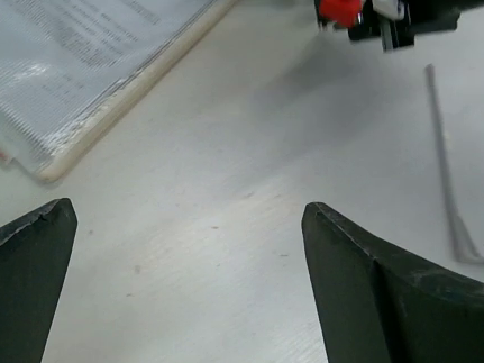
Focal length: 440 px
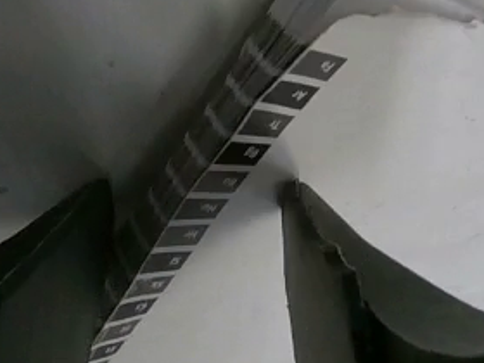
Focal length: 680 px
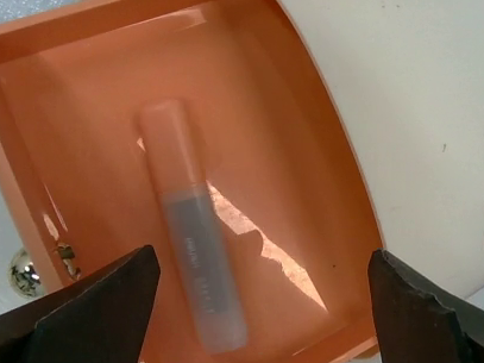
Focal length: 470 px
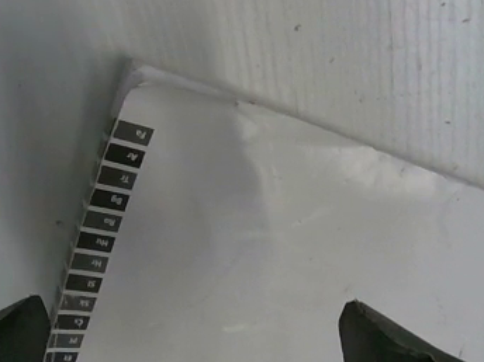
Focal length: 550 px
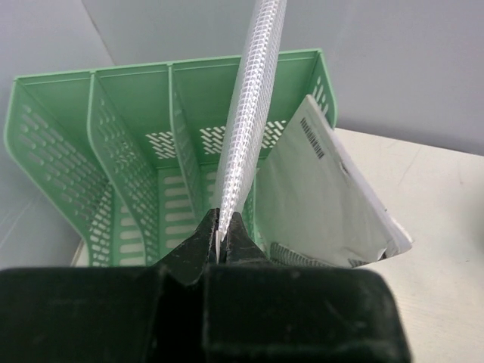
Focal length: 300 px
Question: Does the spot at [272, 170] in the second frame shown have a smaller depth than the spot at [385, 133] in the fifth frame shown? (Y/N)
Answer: Y

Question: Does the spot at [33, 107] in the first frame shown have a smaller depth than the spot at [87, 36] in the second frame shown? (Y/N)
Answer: N

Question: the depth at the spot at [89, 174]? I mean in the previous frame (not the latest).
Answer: about 7.2 inches

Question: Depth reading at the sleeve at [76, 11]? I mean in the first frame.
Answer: about 15.0 inches

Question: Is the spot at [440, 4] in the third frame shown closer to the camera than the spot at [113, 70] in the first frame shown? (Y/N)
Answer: Y

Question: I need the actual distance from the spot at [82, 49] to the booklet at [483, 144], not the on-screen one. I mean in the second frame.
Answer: about 4.2 inches

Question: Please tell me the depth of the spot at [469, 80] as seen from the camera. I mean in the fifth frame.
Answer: about 17.5 inches

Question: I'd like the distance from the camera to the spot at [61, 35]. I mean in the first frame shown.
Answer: about 14.6 inches

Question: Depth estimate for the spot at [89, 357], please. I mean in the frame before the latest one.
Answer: about 7.6 inches

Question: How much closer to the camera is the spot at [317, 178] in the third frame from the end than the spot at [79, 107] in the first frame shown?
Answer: 4.2 inches

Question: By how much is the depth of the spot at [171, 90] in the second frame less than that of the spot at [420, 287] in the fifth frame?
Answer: 14.0 inches

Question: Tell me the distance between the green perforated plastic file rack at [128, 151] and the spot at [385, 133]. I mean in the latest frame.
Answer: about 19.6 inches

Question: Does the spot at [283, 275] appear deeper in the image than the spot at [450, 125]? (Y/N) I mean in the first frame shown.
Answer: N

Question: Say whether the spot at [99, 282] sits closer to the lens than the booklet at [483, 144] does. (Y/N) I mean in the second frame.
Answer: Y

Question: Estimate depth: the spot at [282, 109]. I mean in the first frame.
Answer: about 15.2 inches

